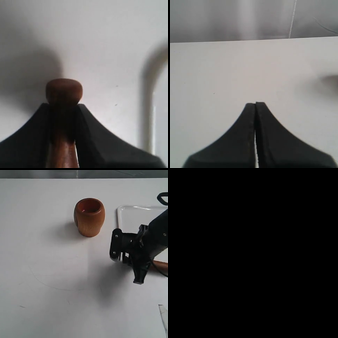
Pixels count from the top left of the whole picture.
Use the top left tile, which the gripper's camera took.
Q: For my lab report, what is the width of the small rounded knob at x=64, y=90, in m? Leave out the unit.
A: 0.024
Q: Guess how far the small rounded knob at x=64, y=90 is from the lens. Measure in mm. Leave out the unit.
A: 106
